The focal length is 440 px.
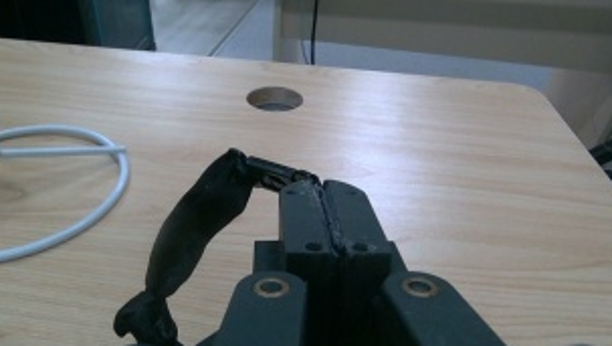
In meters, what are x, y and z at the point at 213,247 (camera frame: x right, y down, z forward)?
(-0.050, 0.040, 0.234)

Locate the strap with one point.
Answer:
(190, 231)

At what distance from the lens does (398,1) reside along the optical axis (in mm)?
1379

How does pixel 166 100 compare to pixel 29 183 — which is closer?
pixel 29 183

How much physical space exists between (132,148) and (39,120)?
0.09 meters

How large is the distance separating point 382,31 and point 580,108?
0.82 metres

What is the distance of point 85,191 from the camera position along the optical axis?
264 mm

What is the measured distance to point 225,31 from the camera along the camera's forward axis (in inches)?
97.72

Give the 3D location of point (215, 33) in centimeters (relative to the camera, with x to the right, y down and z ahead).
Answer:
(-50.2, -76.6, 243.3)

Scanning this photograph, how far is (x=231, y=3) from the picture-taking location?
2.94 metres

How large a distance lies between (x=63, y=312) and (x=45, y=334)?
0.040 feet

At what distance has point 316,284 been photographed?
80mm

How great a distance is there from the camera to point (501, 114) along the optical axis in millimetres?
391

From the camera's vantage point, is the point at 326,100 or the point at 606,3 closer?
the point at 326,100

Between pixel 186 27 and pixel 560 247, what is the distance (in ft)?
8.33

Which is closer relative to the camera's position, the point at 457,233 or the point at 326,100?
the point at 457,233

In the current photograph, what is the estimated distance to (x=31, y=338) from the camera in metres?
0.18

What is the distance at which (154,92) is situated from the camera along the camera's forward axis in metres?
0.38
